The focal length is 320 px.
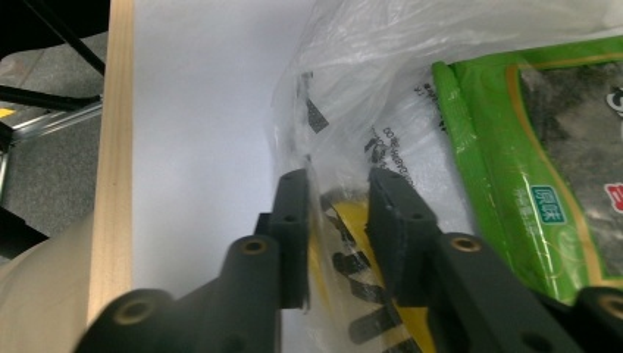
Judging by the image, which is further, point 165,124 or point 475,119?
point 165,124

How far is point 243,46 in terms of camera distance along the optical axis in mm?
191

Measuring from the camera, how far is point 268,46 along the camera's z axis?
187mm

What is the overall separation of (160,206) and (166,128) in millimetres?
46

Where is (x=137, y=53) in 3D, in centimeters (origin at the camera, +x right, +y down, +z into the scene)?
(-11.3, -8.0, 20.7)

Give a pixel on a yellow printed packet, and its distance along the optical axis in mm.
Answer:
(351, 293), 90 mm

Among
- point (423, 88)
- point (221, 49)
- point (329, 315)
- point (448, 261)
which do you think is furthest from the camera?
point (221, 49)

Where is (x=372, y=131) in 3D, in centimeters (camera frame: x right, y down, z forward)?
(2.4, -1.8, 12.6)

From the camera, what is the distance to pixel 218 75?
18.4 centimetres

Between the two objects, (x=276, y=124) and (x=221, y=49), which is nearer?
(x=276, y=124)

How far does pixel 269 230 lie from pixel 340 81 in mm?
90

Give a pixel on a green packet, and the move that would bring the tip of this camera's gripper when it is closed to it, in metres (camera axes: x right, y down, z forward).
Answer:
(529, 147), offset (0.070, -0.017, 0.001)

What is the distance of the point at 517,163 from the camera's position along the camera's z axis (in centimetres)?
11.3

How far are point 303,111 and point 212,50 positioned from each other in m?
0.09

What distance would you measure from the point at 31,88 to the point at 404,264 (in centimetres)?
167.4

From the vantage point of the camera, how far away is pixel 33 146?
1.11 metres

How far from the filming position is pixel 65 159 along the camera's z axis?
3.469 ft

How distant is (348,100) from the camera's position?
13.7cm

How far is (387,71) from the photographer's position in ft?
0.47
